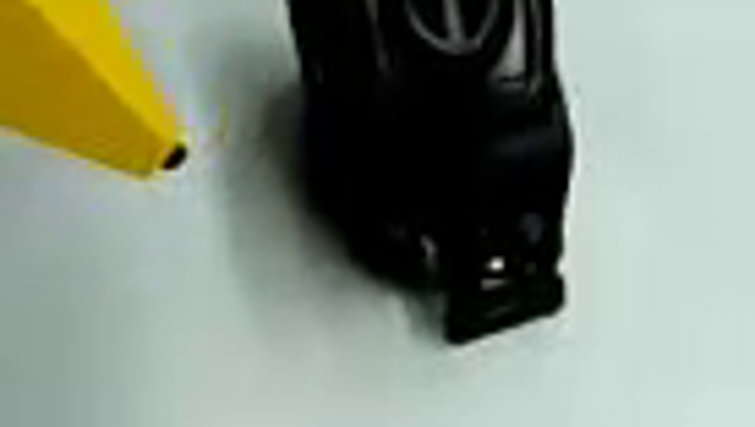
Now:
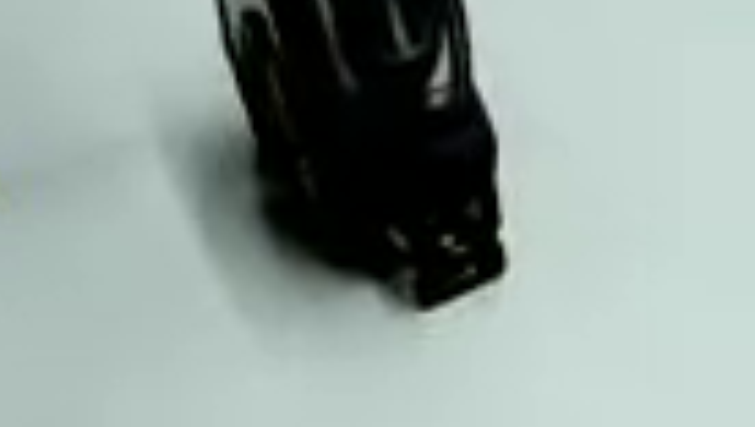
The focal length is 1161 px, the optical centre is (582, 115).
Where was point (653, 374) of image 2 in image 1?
out of view
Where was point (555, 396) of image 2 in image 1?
out of view
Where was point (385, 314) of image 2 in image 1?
[411, 342]
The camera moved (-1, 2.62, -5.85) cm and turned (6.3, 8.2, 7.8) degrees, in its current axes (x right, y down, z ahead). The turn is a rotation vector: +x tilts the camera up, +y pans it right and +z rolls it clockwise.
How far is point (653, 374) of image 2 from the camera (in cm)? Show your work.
In image 1: out of view, so can't triangulate
Depth by eye ~ 24.5 cm
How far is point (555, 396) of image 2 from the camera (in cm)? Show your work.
In image 1: out of view, so can't triangulate
Depth by eye ~ 23.9 cm
